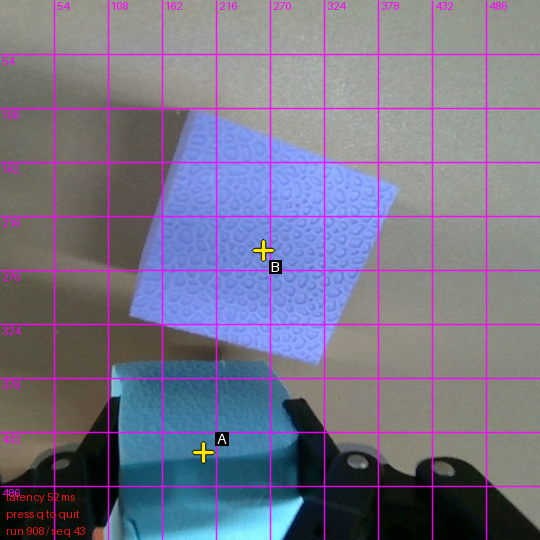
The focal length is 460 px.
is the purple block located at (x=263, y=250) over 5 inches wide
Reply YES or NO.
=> NO
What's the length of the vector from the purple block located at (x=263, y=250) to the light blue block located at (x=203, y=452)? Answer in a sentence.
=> They're about 2.2 inches apart.
